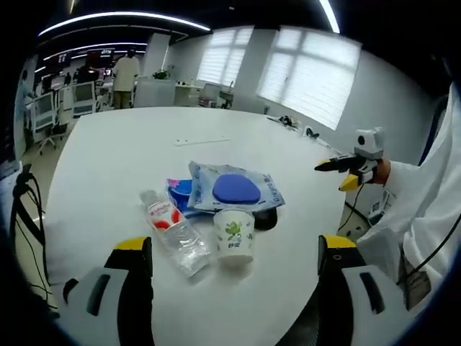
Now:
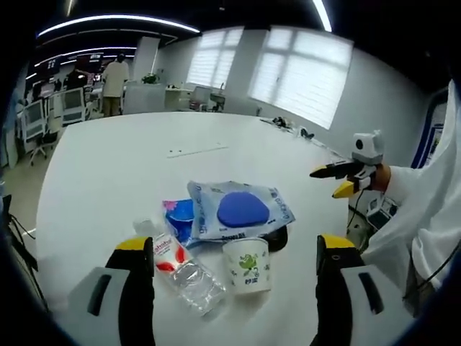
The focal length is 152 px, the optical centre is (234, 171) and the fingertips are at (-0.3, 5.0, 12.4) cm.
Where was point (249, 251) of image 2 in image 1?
[235, 219]
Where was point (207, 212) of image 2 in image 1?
[203, 187]
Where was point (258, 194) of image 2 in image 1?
[252, 178]
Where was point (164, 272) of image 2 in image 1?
[160, 229]
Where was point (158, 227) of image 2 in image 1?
[160, 196]
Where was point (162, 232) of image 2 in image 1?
[163, 200]
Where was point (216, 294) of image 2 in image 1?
[202, 254]
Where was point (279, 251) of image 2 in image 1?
[268, 230]
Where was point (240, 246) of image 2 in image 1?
[227, 215]
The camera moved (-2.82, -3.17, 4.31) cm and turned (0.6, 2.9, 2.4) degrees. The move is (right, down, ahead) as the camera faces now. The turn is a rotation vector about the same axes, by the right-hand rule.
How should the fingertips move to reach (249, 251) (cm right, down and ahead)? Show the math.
Same point in image 1: (235, 219)
Lens distortion: too large to triangulate
Estimated depth ≈ 19.1 cm
Right of the camera ≈ 2.0 cm
Down from the camera ≈ 11.1 cm
Offset = (right, down, depth) - fingertips = (2.0, 11.1, 19.1) - (-0.3, 5.0, 12.4) = (2.3, 6.1, 6.7) cm
Between the fingers? no
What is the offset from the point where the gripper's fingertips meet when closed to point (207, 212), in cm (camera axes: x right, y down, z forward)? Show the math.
Same point in image 1: (203, 187)
Lens distortion: small
With the camera's turn undone = (203, 187) rotated by (-0.6, -2.9, -2.4) degrees = (196, 190)
Shift in y = 190 - 212 = -22 px
Pixels from centre = 190 - 171 = 19 px
Depth = (focal length · move down - pixels from centre · move ahead) / shift = (152 · (-3.17) - 19 · 4.31) / (-22) = (-481.84 - 81.89) / (-22) = -563.73 / (-22) = 25.6 cm
Right of the camera ≈ -4.9 cm
Down from the camera ≈ 7.1 cm
Offset = (right, down, depth) - fingertips = (-4.9, 7.1, 25.6) - (-0.3, 5.0, 12.4) = (-4.6, 2.1, 13.2) cm
Between the fingers? no
